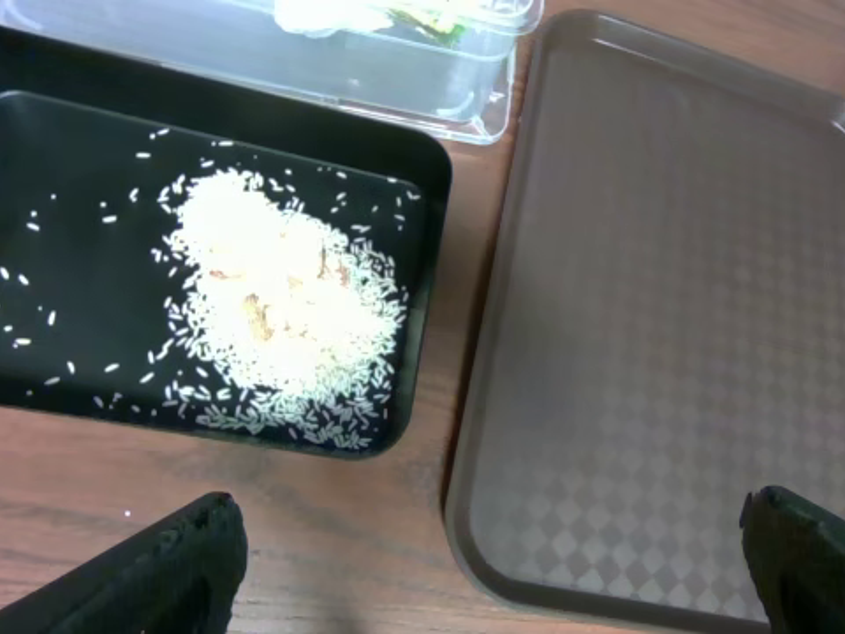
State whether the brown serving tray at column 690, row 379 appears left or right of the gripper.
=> right
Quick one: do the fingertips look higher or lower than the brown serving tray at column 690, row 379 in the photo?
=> lower
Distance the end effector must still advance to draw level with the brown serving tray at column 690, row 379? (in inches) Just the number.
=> 9
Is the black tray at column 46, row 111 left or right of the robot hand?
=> left
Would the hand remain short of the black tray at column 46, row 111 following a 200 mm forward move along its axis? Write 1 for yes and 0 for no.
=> 1
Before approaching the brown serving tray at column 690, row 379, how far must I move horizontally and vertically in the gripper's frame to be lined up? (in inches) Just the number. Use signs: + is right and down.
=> [5, 5]
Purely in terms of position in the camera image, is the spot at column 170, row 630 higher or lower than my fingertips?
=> lower
